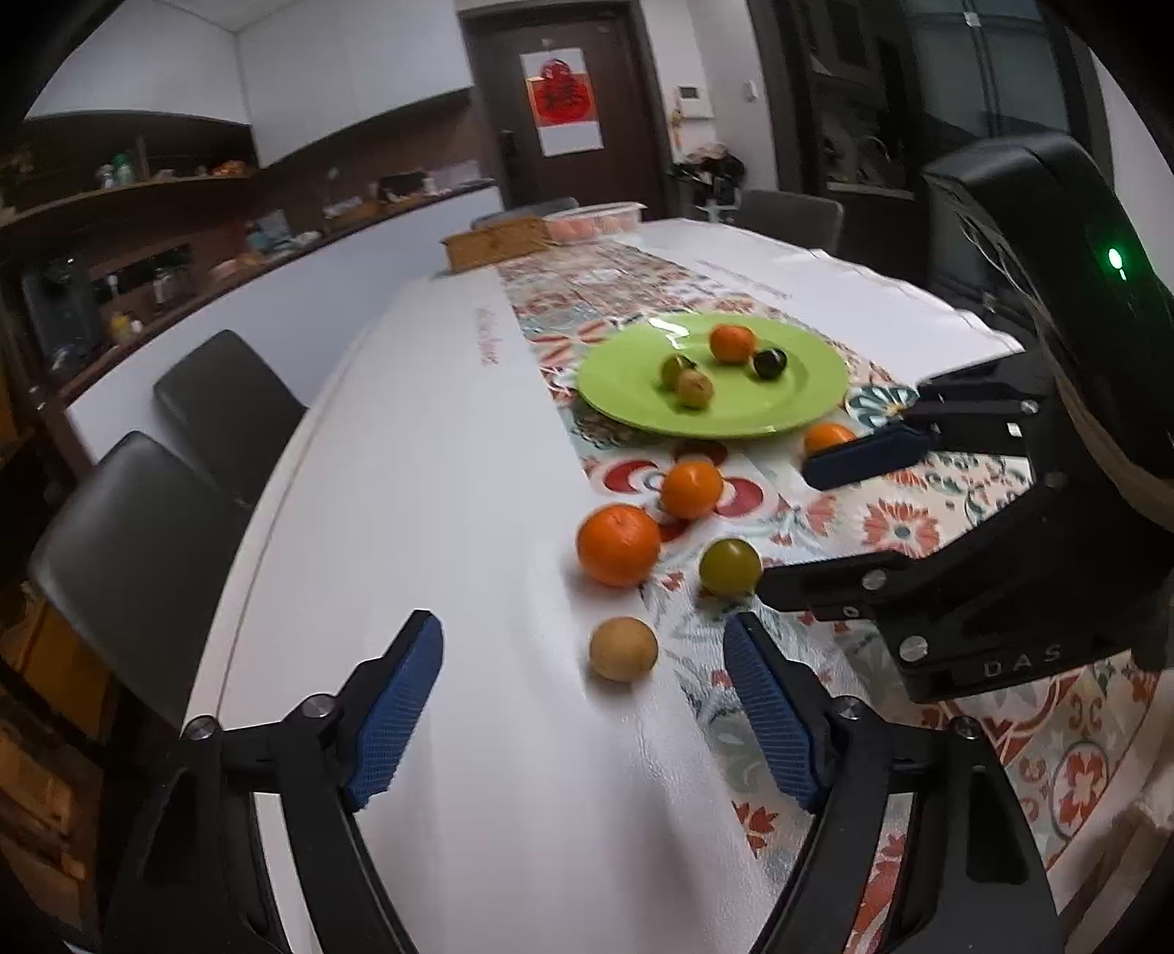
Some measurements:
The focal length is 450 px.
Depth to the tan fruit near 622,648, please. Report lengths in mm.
168
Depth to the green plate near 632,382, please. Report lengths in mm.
356
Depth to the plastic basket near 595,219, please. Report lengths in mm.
955
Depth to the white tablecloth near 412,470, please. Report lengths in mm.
336
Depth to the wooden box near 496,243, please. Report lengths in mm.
971
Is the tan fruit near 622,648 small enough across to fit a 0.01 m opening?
No
